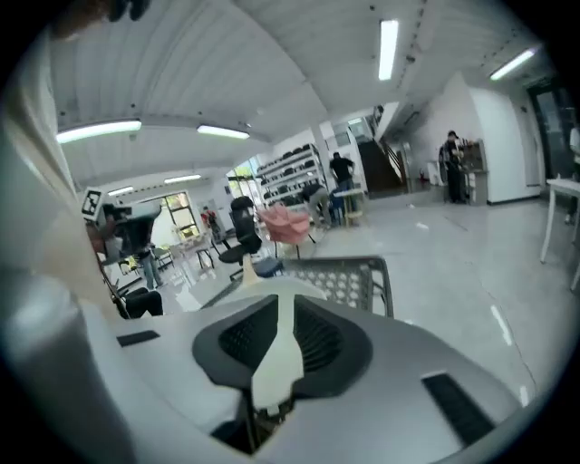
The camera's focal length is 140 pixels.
A straight line from the surface at column 176, row 308 to the pan near column 264, row 285 would be 2.24 m long.
Measured from the camera, the surface at column 232, row 107 is 1.97 m away.
The 3D distance between the surface at column 232, row 107 and the surface at column 251, row 152 comes to 2.36 m.
Given the surface at column 251, row 152 and the pan near column 264, row 285, the farther one from the lens is the surface at column 251, row 152.
The camera is separated from the surface at column 216, row 281 by 2.16 m.
